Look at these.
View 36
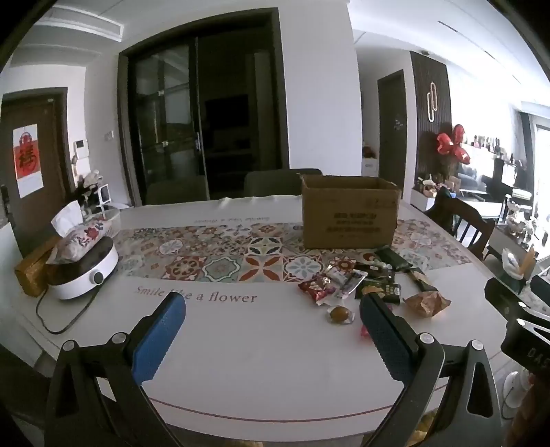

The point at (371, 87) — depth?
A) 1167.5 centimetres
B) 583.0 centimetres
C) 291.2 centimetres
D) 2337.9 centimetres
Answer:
C
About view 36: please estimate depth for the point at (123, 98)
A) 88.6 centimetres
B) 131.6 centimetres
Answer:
B
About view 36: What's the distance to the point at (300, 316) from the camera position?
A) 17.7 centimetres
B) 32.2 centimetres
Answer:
B
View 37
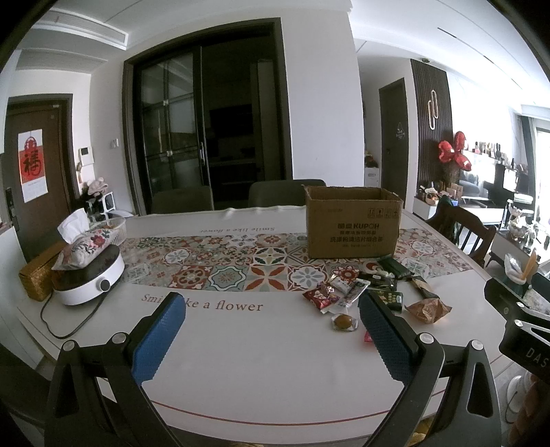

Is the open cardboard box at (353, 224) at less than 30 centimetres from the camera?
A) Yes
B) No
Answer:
B
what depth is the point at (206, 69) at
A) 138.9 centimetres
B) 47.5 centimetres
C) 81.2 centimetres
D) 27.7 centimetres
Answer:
A
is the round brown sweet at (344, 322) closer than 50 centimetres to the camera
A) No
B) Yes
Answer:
B
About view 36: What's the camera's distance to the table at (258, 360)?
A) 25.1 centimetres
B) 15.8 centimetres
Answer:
A
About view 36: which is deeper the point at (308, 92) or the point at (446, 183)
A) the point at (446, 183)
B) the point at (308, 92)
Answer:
A
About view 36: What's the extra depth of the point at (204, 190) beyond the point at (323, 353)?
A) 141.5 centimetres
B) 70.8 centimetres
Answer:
B
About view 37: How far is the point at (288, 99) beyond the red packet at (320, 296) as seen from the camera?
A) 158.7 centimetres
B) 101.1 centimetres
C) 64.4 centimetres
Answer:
B
